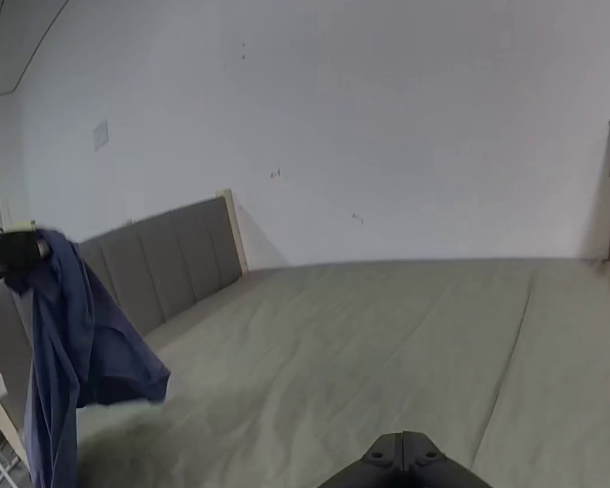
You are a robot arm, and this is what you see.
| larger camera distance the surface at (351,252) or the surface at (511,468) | the surface at (351,252) |
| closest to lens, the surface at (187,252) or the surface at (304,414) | the surface at (304,414) |
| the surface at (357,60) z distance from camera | 108.5 centimeters |
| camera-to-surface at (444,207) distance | 105.8 centimeters |
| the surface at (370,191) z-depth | 118.2 centimeters |
